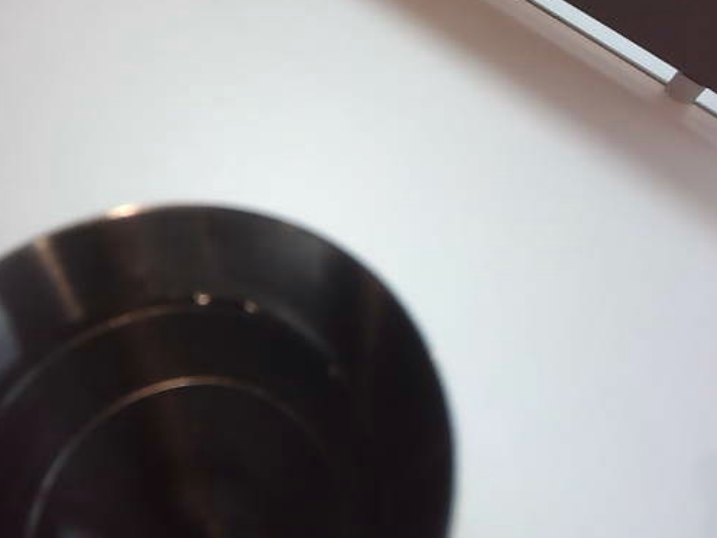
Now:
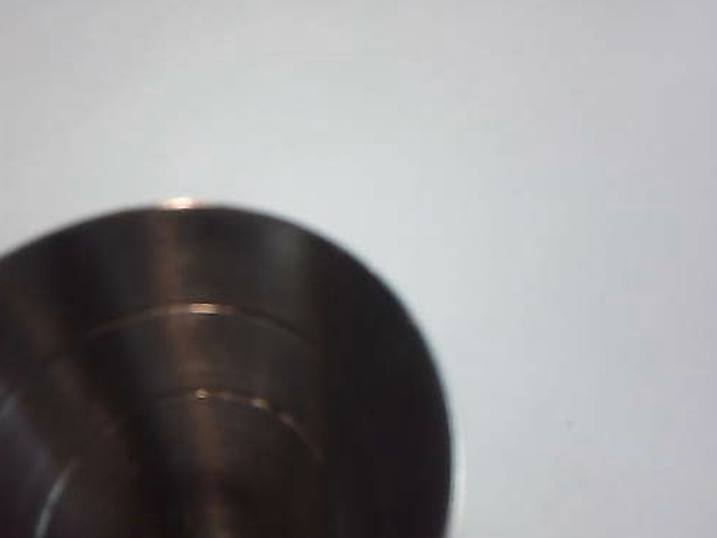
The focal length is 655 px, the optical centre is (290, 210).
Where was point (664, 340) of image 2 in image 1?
out of view
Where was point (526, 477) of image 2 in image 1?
out of view
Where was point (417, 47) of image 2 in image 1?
[451, 307]
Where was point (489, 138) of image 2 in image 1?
[472, 426]
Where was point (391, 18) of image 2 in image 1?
[441, 267]
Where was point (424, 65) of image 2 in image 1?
[449, 330]
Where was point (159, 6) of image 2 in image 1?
[262, 188]
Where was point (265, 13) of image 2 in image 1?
[342, 225]
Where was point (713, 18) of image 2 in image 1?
[707, 364]
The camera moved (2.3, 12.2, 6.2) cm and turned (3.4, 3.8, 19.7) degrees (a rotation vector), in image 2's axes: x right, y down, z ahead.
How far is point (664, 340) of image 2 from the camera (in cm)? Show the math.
Match in image 1: out of view, so can't triangulate
Depth ≈ 20.3 cm
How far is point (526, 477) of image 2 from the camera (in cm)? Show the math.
Match in image 1: out of view, so can't triangulate
Depth ≈ 17.6 cm
